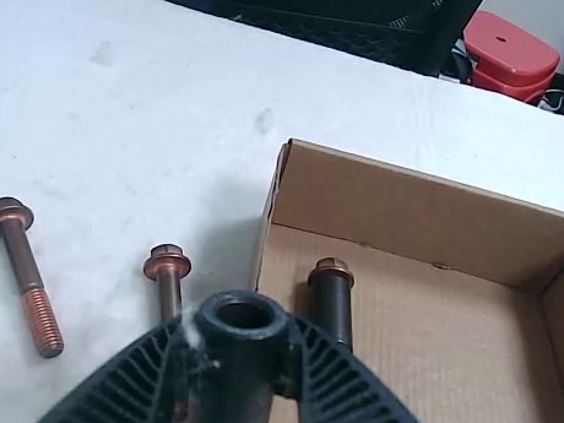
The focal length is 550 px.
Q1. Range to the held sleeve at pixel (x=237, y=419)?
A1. Around 12.6 centimeters

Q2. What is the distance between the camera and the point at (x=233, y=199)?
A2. Around 34.9 centimeters

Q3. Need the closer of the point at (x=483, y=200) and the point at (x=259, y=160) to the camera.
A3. The point at (x=483, y=200)

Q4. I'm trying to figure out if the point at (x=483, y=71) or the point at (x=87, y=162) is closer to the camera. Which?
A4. The point at (x=87, y=162)

